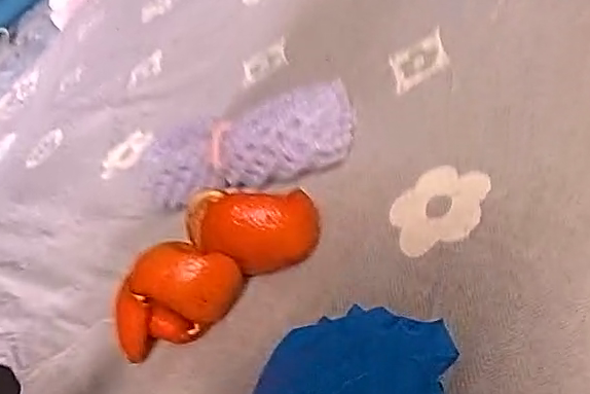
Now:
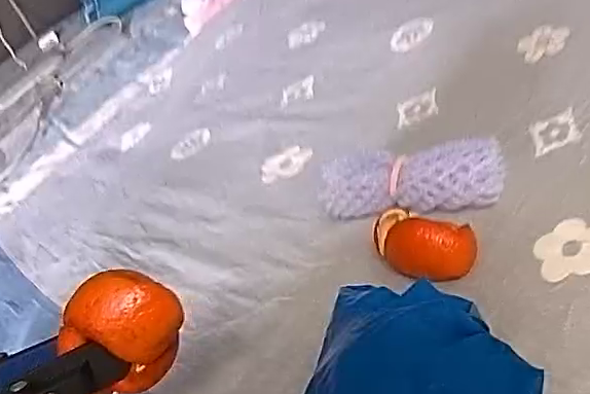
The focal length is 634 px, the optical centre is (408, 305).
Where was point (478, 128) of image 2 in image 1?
[325, 72]
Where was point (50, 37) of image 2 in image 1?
out of view
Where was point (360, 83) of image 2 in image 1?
[207, 47]
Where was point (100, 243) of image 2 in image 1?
out of view
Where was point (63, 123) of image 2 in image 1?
out of view
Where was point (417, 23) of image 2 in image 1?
out of view
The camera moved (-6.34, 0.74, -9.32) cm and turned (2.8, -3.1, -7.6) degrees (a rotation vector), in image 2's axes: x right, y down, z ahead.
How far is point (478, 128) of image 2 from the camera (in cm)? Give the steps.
Same point in image 1: (325, 72)
Lens distortion: too large to triangulate
Estimated depth ≈ 46.7 cm
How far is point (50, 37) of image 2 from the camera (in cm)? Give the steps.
Same point in image 1: out of view, so can't triangulate
Estimated depth ≈ 142.2 cm
